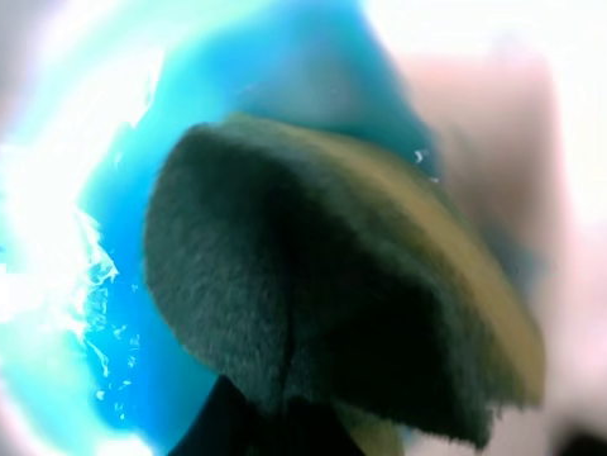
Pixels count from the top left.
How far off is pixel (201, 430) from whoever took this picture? 6.0 centimeters
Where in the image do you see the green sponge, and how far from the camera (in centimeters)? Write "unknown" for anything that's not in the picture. (333, 279), 9.8 centimeters
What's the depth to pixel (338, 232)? 9.7 centimeters
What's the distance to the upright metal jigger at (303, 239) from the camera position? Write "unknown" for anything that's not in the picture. unknown
